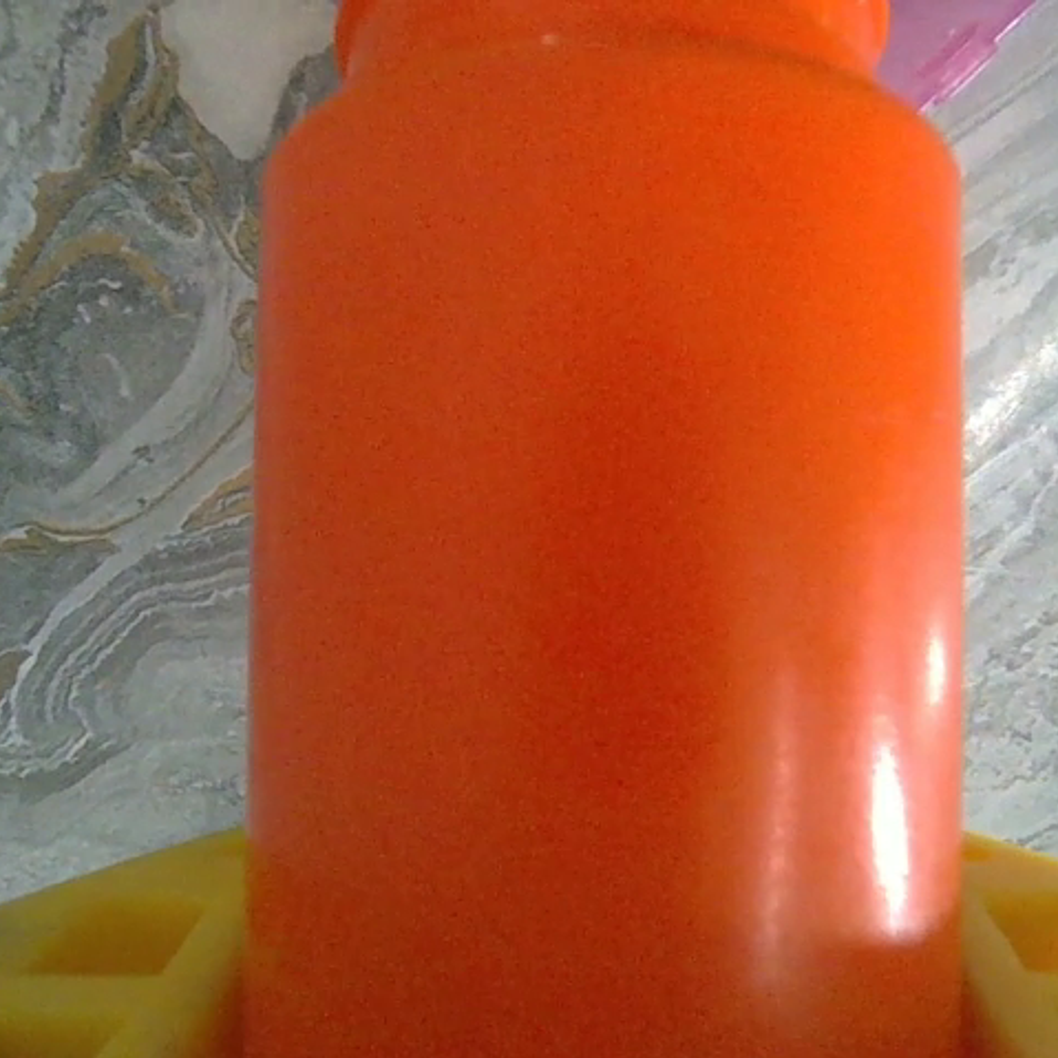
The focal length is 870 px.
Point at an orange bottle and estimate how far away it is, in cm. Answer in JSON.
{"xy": [606, 555], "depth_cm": 5.5}
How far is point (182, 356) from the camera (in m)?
0.114
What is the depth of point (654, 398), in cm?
5.5
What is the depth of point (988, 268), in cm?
11.9
